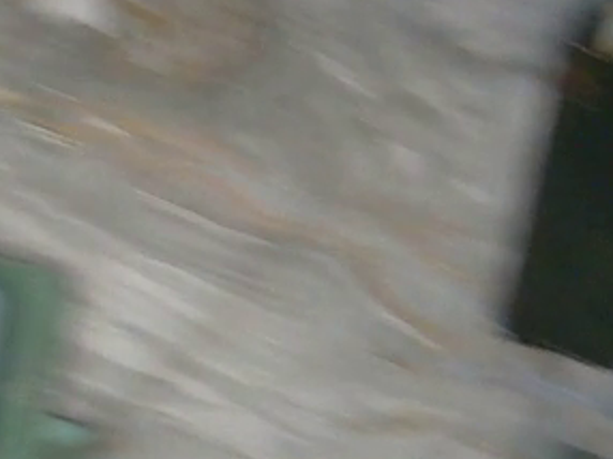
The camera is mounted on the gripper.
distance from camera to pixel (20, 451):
232 mm.
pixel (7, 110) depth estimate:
237 mm.
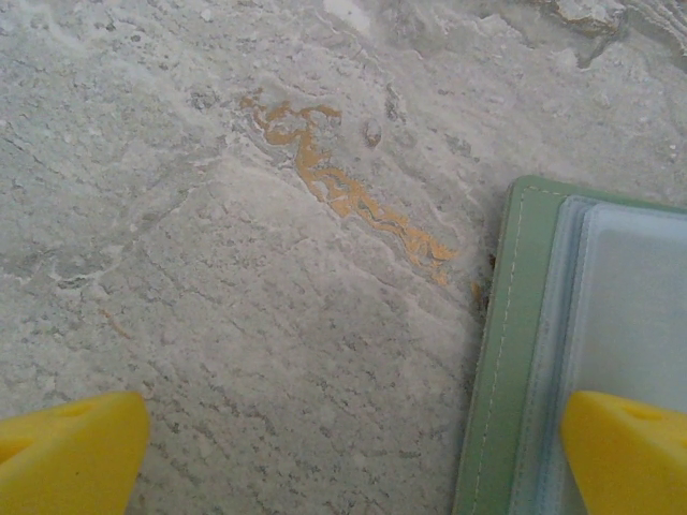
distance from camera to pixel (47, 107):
116 mm.
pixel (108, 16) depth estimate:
120 mm.
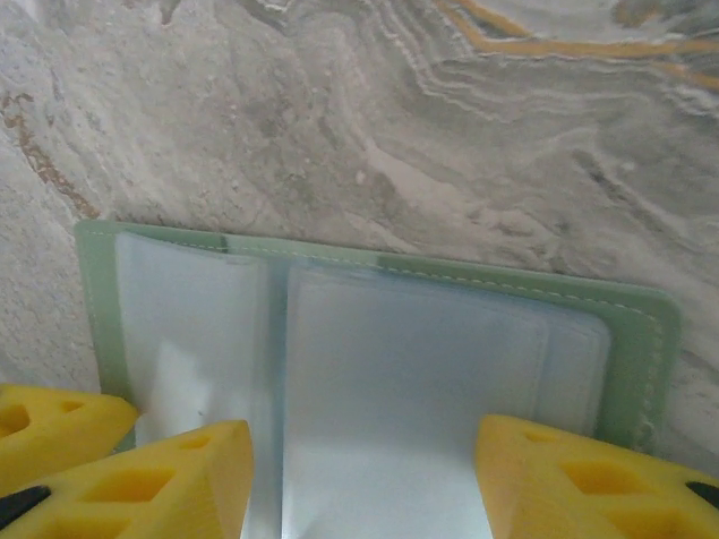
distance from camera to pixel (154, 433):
149 mm.
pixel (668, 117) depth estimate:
74 mm.
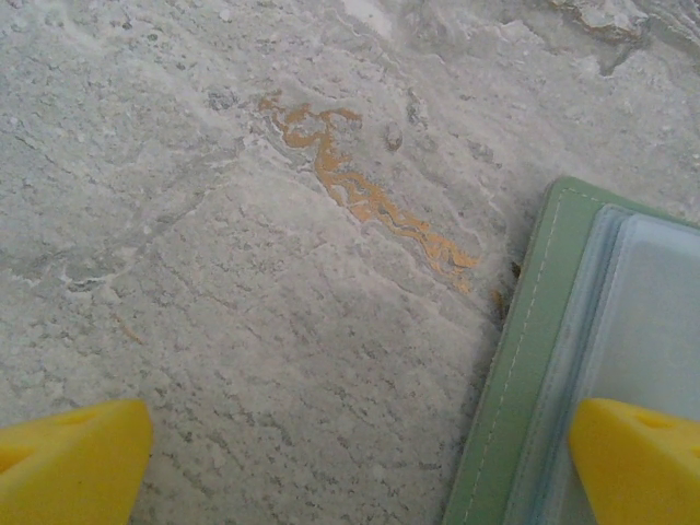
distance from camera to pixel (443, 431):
103 mm.
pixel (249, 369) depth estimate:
105 mm.
